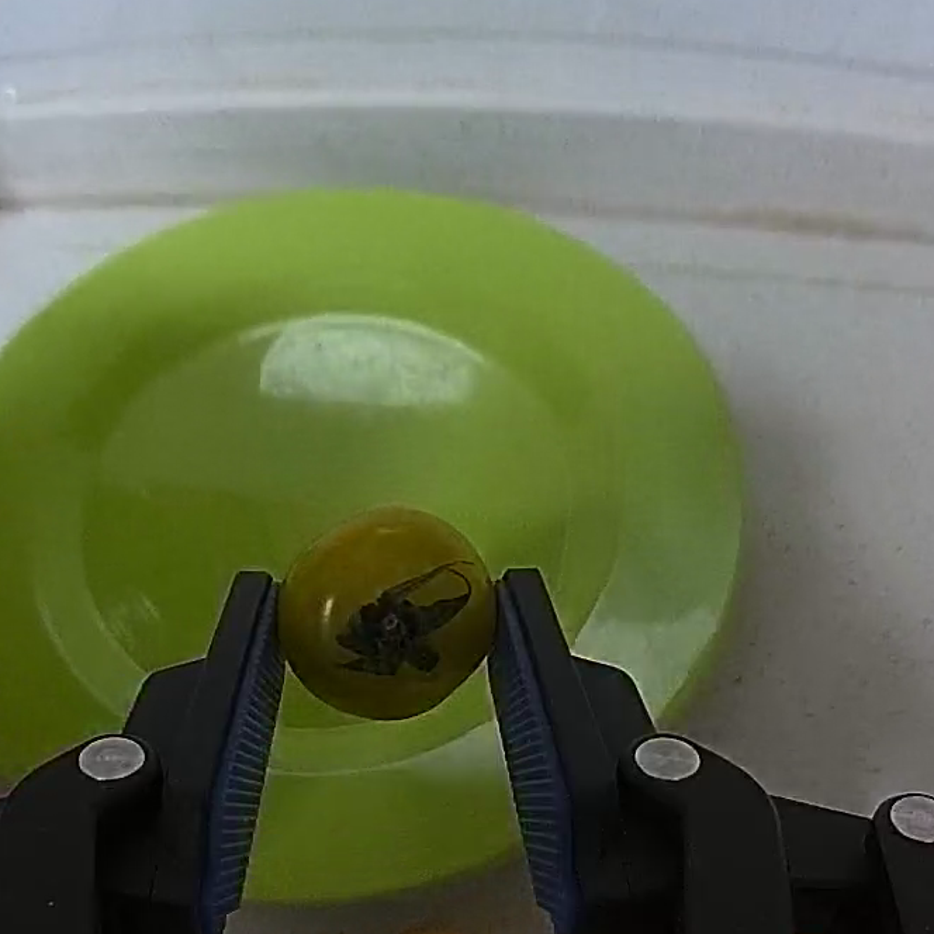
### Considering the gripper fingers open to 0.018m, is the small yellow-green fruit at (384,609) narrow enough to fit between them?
No.

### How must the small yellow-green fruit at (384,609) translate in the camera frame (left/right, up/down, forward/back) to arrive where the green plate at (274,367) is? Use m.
0.033 left, then 0.029 up, then 0.159 forward

